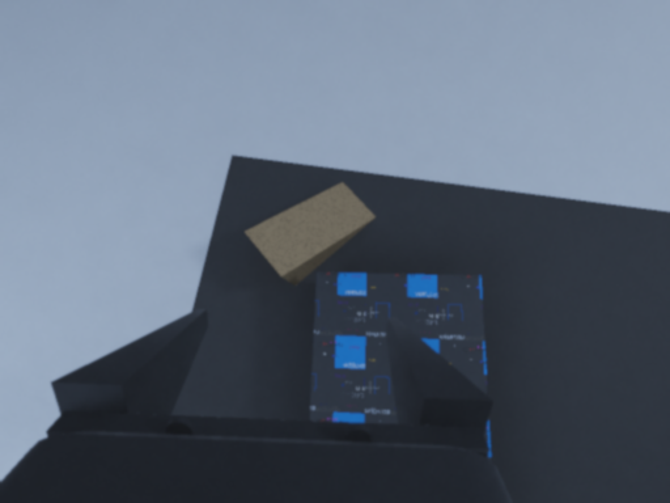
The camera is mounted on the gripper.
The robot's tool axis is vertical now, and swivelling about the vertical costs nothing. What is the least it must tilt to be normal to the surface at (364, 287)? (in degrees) About 0°
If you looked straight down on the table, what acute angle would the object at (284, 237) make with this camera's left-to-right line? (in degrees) About 40°
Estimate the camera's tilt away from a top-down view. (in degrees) About 13°
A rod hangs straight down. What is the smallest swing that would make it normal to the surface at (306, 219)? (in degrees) About 30°
